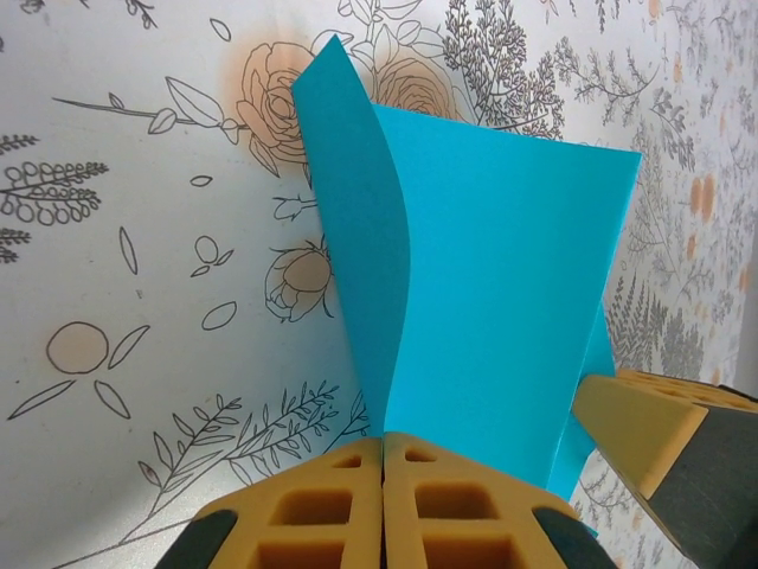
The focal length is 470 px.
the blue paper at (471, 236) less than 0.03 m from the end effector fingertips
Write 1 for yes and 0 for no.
0

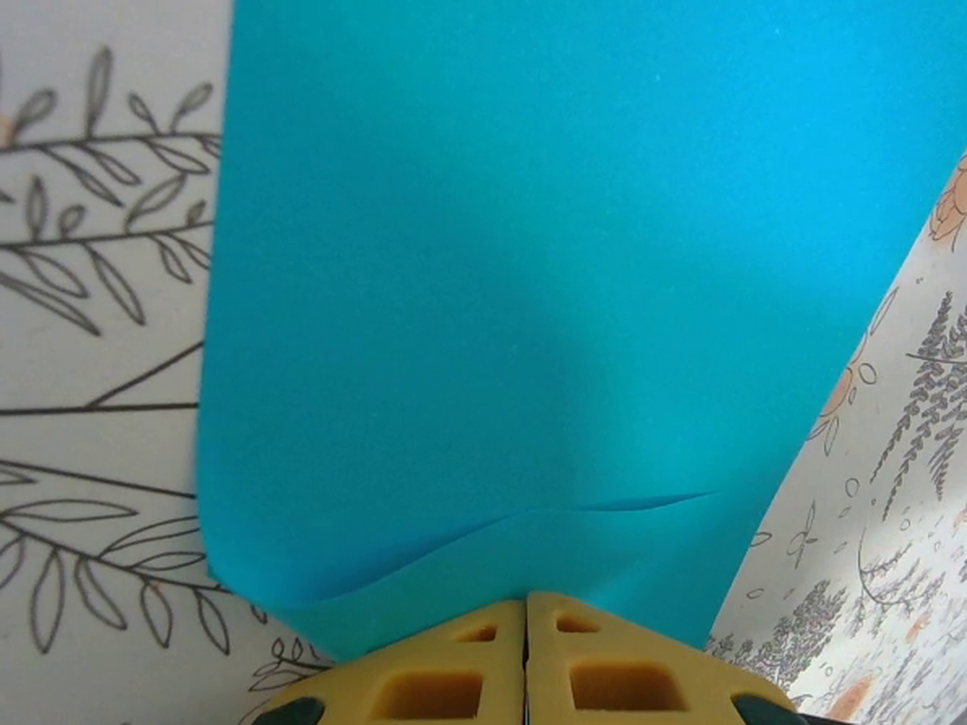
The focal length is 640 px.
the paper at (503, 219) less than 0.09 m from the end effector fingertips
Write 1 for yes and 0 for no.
1

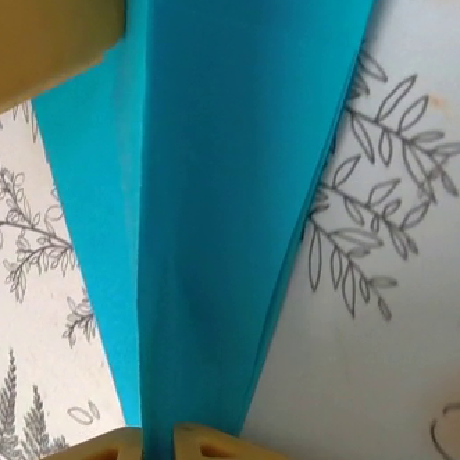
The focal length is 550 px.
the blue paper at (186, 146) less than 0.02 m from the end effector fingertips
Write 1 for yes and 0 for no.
0

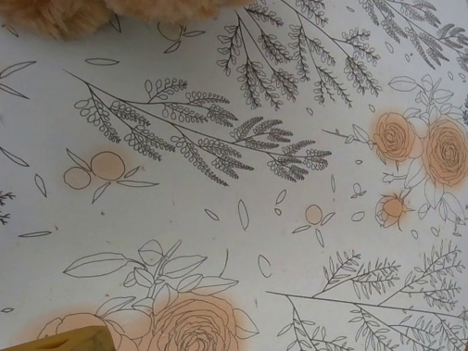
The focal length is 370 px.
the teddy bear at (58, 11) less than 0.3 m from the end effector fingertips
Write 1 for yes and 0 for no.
1

